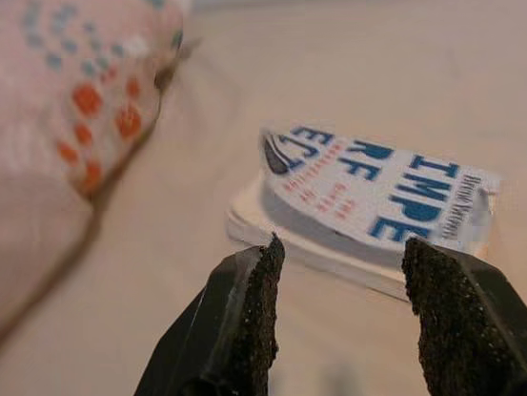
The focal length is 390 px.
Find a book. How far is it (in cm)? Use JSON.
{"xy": [344, 199], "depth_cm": 30.5}
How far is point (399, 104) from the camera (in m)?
0.445
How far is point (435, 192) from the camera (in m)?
0.311
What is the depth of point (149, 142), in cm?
45.7
